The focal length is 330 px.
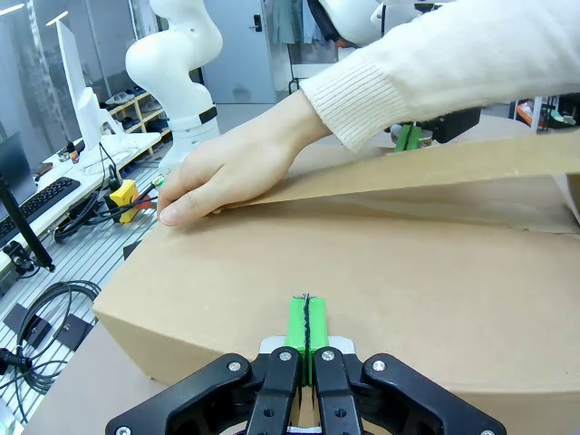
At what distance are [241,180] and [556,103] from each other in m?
2.811

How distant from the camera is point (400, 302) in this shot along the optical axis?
0.551 feet

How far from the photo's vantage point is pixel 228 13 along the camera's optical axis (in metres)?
3.112

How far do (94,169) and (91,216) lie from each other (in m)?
0.252

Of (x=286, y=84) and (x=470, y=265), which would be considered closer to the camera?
(x=470, y=265)

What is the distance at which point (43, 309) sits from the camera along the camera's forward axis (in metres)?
0.516

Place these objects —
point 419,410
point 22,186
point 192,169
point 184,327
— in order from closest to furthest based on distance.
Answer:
1. point 419,410
2. point 184,327
3. point 192,169
4. point 22,186

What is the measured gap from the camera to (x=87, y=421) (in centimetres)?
21.6

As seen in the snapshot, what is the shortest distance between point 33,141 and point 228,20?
2447 millimetres

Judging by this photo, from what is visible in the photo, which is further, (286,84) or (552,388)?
(286,84)

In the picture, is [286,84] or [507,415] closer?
[507,415]

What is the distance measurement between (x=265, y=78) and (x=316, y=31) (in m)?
0.818

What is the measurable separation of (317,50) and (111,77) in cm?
236.6

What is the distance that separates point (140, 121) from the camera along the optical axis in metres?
2.756

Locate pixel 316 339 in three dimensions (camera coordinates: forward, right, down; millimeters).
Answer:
(116, 9, 42)

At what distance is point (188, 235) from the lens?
0.811 ft

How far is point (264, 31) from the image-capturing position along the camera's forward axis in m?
3.203

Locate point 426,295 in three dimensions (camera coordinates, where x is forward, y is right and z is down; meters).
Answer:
(0.171, 0.076, 0.039)

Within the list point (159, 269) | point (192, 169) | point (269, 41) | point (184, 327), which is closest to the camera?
point (184, 327)

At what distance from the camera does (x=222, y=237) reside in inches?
9.39

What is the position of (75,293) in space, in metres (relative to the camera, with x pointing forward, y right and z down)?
(0.555, -0.435, 0.136)

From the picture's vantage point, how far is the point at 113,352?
279 mm

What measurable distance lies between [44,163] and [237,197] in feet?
4.085
